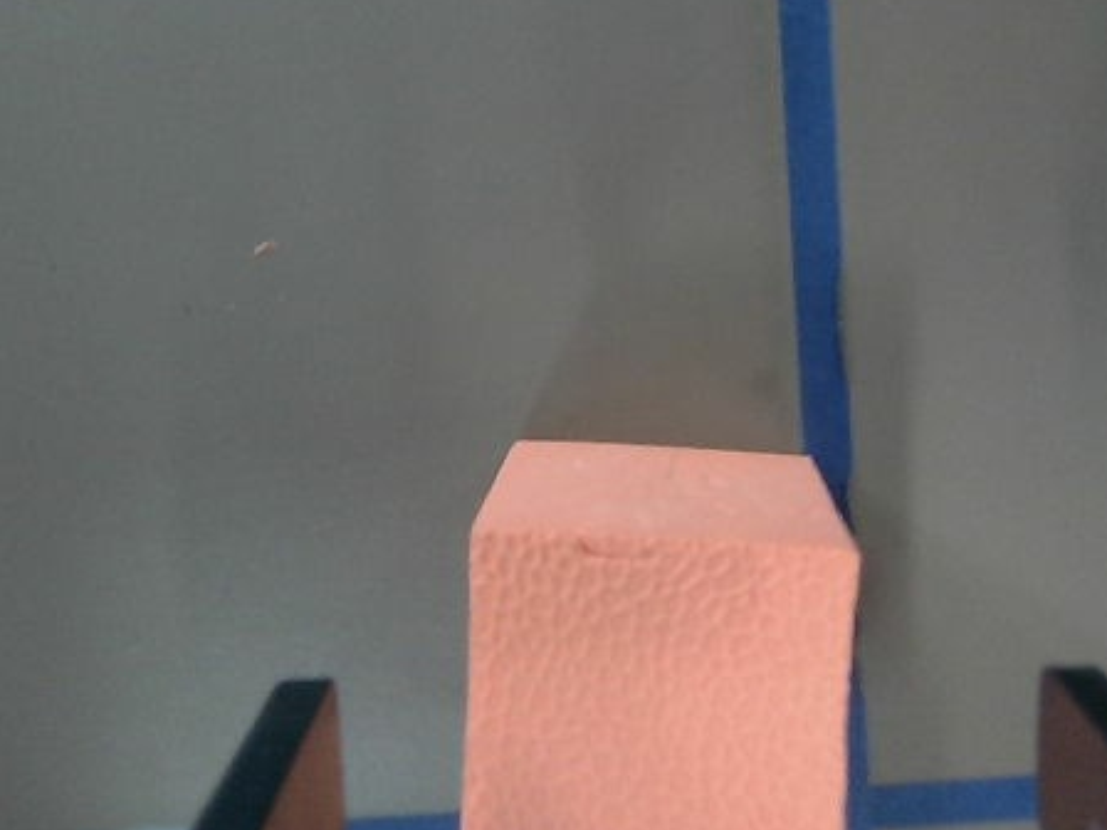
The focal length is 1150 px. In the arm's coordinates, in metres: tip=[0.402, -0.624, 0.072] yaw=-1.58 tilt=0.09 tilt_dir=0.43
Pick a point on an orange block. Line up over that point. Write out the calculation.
Orange block: pixel (665, 591)
Going straight down, the gripper lands at: (679, 674)
Error right in the picture ≈ -0.002 m
Error up in the picture ≈ 0.013 m
Picture right, in the arm's axes = (cos(yaw), sin(yaw)) = (cos(-1.58), sin(-1.58)) = (-0.009, -1.000)
Picture up, in the arm's axes = (-sin(yaw), cos(yaw)) = (1.000, -0.009)
Move = error right × picture right + error up × picture up = -0.002 × (-0.009, -1.000) + 0.013 × (1.000, -0.009) = (0.013, 0.002) m
Goal = tip + move = (0.402, -0.624) + (0.013, 0.002) = (0.415, -0.622) m
Length of the move = √(0.013² + 0.002²) = 0.013 m
Already lined up (within 0.02 m)? 0.013 < 0.02, so yes
